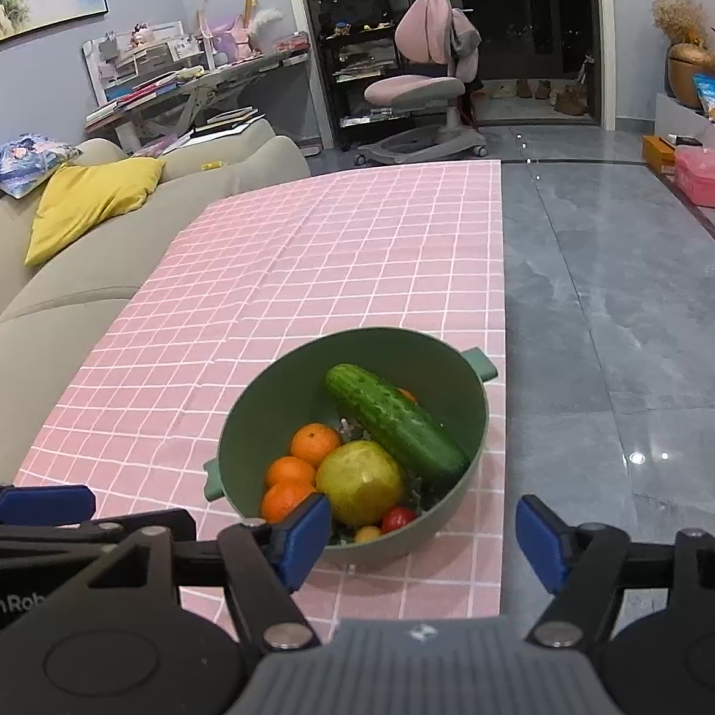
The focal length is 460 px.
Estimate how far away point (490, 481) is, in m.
0.35
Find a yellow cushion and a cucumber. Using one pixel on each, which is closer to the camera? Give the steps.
Yellow cushion: pixel (81, 198), depth ≈ 100.4 cm
Cucumber: pixel (395, 422), depth ≈ 30.6 cm
Comparison: 30.6 < 100.4
Answer: cucumber
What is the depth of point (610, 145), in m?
2.09
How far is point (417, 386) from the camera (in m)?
0.38
